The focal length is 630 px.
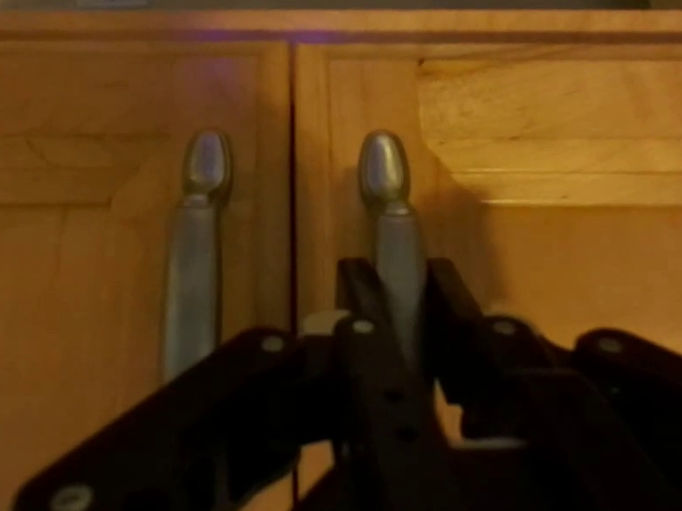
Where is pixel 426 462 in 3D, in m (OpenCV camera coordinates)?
(0.011, 0.027, 0.083)

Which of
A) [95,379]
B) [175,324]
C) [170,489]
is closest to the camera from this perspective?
[170,489]

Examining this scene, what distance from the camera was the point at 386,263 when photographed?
0.539 ft

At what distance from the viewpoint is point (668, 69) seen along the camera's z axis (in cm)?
21.5

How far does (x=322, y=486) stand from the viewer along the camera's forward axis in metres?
0.089

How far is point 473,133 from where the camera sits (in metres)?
0.205

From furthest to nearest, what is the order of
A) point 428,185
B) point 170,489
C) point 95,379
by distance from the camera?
point 428,185 → point 95,379 → point 170,489

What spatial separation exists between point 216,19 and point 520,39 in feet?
0.332

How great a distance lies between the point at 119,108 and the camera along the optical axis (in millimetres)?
195

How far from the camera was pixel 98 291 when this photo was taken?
0.605 ft

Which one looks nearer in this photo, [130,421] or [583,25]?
[130,421]

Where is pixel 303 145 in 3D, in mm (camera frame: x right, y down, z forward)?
(-12, -34, 194)

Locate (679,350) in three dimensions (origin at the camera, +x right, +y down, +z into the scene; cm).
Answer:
(9.8, 2.8, 19.6)

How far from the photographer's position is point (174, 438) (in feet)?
0.299

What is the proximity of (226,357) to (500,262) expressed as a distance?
11.0cm

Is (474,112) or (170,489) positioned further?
(474,112)

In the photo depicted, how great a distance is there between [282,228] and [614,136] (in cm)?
10.9

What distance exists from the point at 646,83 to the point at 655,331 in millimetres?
80

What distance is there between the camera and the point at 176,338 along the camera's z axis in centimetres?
15.2

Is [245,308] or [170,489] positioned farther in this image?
[245,308]

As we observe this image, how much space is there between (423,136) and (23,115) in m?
0.126

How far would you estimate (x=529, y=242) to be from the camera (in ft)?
0.660

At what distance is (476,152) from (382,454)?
0.452 feet
